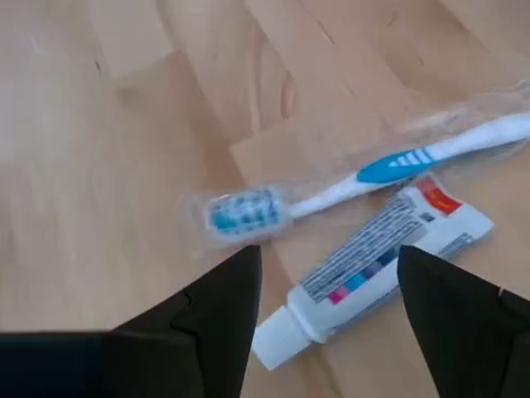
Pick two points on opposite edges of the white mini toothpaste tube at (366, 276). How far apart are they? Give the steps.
Real size ≈ 2.7 cm
Edge pixels: (344, 243), (384, 303)
Size in the image = √((384 - 344)² + (303 - 243)²) = 72 px
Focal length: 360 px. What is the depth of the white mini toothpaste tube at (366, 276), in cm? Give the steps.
Depth = focal length · real size / size in the image = 360 · 2.7 / 72 = 13.5 cm
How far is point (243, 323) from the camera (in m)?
0.086
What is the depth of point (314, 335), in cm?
12.5
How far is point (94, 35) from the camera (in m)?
0.231
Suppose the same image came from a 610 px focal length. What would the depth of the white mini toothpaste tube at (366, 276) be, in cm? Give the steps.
Depth = focal length · real size / size in the image = 610 · 2.7 / 72 = 22.9 cm
